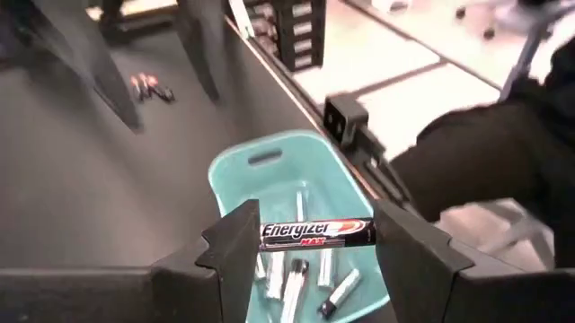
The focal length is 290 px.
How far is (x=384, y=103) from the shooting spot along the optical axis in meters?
1.747

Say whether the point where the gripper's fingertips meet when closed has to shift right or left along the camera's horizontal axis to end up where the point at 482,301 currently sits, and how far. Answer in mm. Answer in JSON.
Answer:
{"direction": "right", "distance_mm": 24}

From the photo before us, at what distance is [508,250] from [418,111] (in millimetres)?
893

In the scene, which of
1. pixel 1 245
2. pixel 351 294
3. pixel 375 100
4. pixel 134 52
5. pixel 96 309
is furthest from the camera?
pixel 375 100

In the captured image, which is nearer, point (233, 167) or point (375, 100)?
point (233, 167)

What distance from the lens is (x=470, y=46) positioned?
7.134 feet

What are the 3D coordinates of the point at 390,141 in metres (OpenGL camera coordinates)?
(0.529, 0.127, -1.535)

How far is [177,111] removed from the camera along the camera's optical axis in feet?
1.310

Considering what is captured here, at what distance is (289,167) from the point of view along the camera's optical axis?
28.4 centimetres

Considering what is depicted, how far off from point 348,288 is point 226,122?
252 millimetres

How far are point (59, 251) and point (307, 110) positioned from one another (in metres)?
0.308

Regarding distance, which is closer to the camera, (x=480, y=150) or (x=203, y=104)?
(x=203, y=104)

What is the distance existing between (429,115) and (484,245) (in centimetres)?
86.1

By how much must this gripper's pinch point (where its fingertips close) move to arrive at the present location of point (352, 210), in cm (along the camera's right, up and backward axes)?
(4.1, -1.8, -12.7)

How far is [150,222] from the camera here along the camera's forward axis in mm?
284

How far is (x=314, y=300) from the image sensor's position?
0.227m

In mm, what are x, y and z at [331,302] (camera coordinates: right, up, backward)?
(31, -104, -219)

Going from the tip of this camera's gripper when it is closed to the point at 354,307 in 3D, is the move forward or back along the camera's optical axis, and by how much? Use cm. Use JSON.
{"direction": "forward", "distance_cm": 11.1}

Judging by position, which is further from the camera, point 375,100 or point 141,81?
point 375,100

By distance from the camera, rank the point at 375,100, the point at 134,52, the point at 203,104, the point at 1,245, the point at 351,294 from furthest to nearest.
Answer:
1. the point at 375,100
2. the point at 134,52
3. the point at 203,104
4. the point at 1,245
5. the point at 351,294

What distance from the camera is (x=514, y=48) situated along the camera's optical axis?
83.38 inches

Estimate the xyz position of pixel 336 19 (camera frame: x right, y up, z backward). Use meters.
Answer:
(0.410, 1.298, -2.570)

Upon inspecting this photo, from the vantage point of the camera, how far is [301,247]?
0.328 ft

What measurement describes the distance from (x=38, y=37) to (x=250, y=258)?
0.474 ft

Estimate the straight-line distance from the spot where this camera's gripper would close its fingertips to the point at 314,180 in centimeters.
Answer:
17.0

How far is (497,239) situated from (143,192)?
1.154 metres

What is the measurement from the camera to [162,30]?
573 mm
